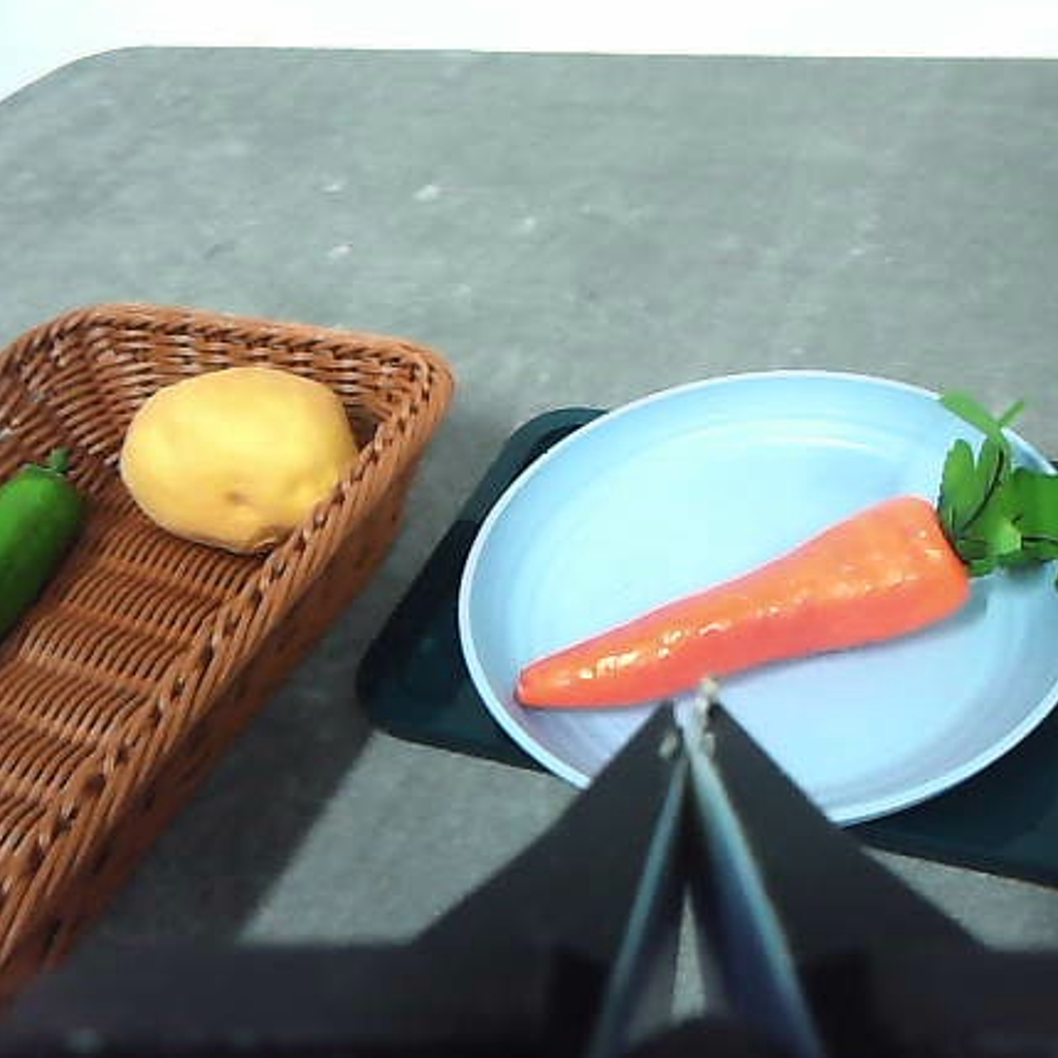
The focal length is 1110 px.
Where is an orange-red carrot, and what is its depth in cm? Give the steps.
Pixel: (879, 575)
Opposite edges: (590, 707), (949, 542)
Span in pixels = sqrt((949 - 590)**2 + (707 - 542)**2) = 395 px
Actual span ~ 11.7 cm
Depth = focal length * actual span / span in pixels = 1110 * 11.7 / 395 = 32.9 cm
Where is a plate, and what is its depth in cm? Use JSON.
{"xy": [709, 477], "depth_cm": 40.9}
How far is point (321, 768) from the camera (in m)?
0.350
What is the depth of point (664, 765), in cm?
10.9
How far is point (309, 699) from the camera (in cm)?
37.0
